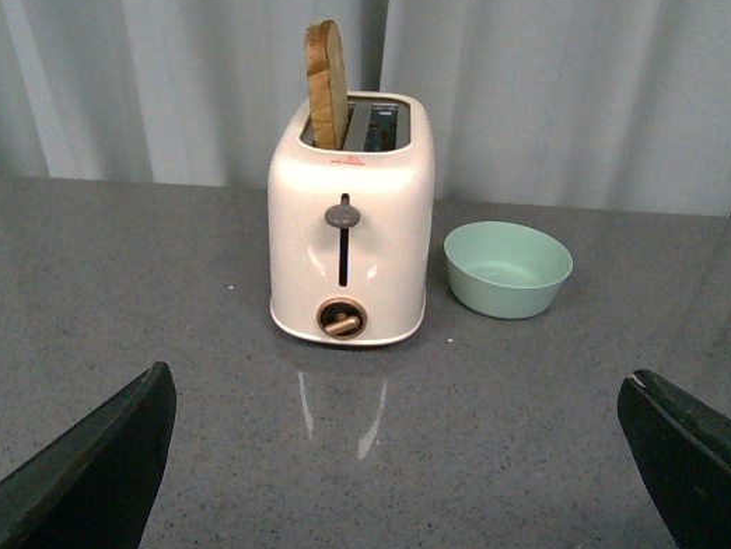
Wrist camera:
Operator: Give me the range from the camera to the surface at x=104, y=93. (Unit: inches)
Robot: Depth: 27.0 inches.
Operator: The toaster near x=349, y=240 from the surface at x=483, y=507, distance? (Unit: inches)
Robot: Just about 7.7 inches.
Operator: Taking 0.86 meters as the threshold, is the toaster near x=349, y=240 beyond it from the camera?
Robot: no
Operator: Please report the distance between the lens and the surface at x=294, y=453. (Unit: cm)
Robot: Roughly 37.9 centimeters from the viewpoint.
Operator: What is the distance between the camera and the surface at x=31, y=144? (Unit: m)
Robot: Roughly 0.723 meters from the viewpoint.
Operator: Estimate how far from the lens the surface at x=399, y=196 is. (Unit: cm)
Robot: 38.8 centimeters.
